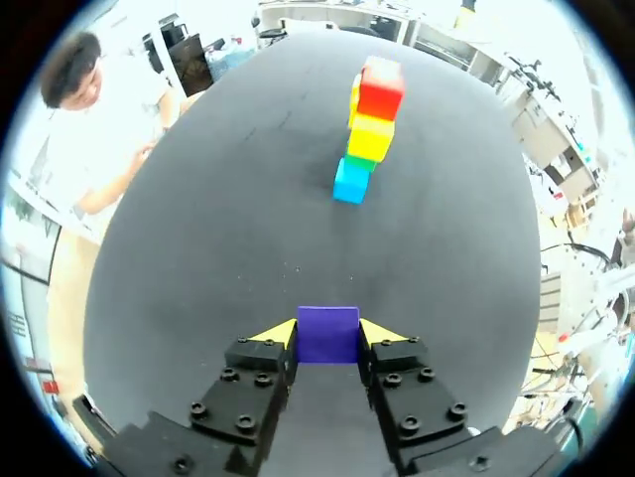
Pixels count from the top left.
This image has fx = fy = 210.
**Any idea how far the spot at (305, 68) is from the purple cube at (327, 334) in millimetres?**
about 448 millimetres

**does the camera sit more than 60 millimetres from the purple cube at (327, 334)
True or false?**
true

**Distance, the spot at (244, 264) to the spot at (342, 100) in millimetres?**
about 275 millimetres

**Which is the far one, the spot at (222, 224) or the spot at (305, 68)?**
the spot at (305, 68)

